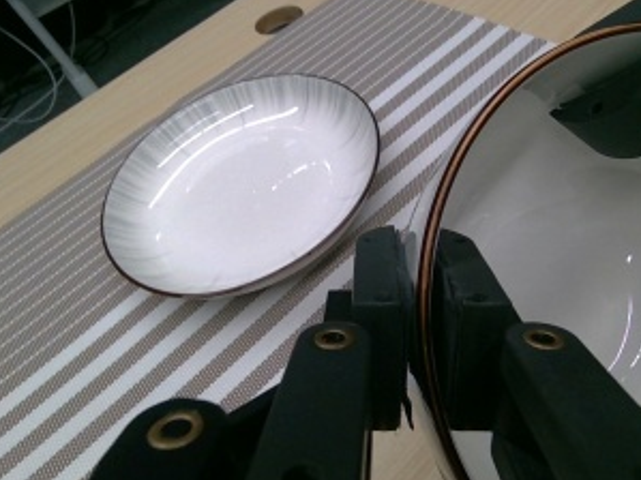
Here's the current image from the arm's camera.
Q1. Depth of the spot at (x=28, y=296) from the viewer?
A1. 33.1 cm

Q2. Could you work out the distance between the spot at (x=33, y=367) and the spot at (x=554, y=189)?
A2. 30.2 cm

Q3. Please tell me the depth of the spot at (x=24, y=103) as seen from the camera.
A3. 189.0 cm

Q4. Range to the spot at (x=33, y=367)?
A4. 29.3 cm

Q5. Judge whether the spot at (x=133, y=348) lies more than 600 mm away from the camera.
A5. no

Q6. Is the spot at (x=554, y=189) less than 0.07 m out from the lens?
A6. no

